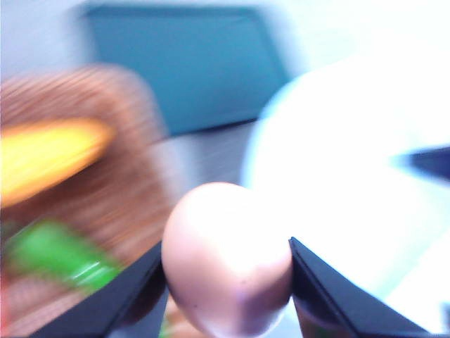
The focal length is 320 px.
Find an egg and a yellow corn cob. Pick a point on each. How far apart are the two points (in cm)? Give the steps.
Egg: at (227, 256), depth ≈ 8.9 cm
Yellow corn cob: at (46, 151), depth ≈ 23.0 cm
Offset across the image ≈ 13.7 cm
Depth offset = 23.0 − 8.9 = 14.1 cm
Distance = √(offset across the image² + depth offset²) = √(13.7² + 14.1²) = 19.7 cm
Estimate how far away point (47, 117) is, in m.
0.259
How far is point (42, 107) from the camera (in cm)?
24.9
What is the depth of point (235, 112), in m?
0.385
